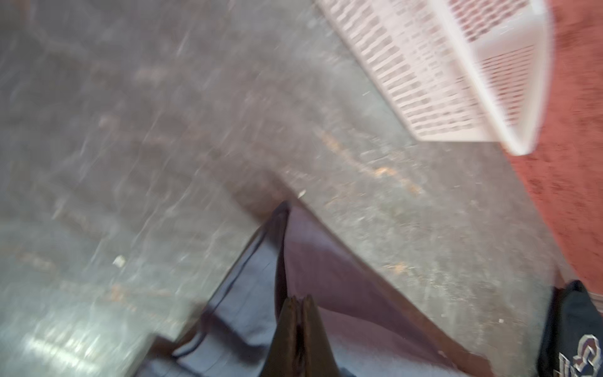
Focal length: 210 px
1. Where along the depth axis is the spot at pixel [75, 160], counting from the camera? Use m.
Looks like 0.135 meters.
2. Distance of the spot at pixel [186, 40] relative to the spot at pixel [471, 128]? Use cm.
~28.3 centimeters
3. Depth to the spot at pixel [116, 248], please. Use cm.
The depth is 13.9 centimeters.
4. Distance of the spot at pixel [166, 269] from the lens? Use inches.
It's roughly 5.9 inches from the lens.
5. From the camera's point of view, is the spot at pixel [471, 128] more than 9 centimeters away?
Yes
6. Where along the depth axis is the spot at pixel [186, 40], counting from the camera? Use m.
About 0.173 meters.
